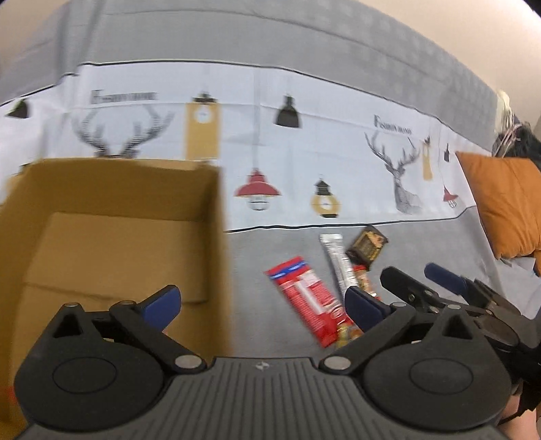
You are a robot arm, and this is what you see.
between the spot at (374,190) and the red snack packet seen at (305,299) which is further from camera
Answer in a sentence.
As for the spot at (374,190) and the red snack packet seen at (305,299), the farther away is the spot at (374,190).
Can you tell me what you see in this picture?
Your black gripper is over a grey surface with several small packets, beside a brown box, with a cloth printed with deer and lamps behind and an orange cushion on the right.
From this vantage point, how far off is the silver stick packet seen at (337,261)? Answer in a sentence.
The depth of the silver stick packet seen at (337,261) is 405mm.
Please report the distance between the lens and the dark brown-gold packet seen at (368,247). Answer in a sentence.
Looking through the camera, the dark brown-gold packet seen at (368,247) is about 427mm away.
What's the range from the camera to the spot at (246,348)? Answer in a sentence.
From the lens, the spot at (246,348) is about 282mm away.
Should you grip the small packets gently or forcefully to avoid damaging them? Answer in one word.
Gently
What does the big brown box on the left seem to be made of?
Brown cardboard
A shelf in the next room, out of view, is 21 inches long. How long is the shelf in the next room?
The shelf is 21 inches long.
